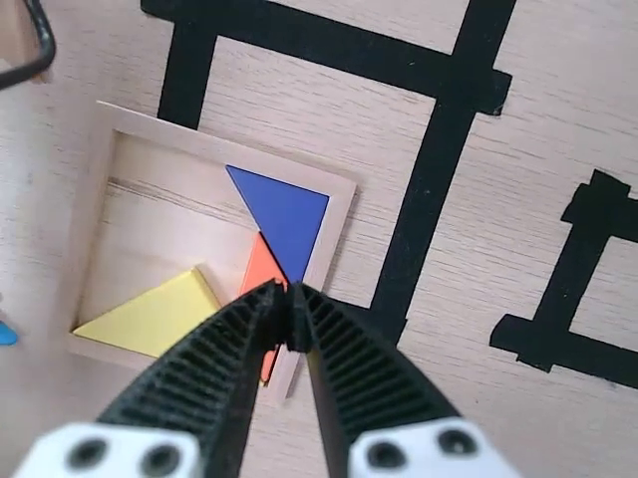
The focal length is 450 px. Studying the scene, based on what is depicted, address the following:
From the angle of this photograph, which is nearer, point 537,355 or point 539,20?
point 539,20

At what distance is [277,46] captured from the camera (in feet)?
0.65

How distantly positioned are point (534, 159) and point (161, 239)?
17.7 centimetres

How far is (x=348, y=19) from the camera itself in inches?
7.65

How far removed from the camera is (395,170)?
0.682 ft

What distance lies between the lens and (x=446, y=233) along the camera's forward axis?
0.702 ft

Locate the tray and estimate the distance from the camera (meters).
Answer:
(228, 145), 0.202 meters

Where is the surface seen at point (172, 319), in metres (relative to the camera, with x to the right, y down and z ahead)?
(-0.067, 0.042, 0.218)

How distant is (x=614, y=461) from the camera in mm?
241

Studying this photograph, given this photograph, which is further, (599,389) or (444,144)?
(599,389)

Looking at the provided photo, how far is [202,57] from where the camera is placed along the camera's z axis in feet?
0.66

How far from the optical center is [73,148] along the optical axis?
212 millimetres

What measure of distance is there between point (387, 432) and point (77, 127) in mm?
197

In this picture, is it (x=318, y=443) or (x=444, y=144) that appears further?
(x=318, y=443)

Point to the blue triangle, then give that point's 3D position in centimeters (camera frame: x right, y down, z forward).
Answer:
[284, 214], at (-1.3, -0.8, 20.7)

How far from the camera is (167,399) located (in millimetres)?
87

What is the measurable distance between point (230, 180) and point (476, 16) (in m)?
0.13

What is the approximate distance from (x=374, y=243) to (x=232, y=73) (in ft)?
0.33

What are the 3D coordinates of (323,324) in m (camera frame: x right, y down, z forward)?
(0.003, 0.023, 0.111)
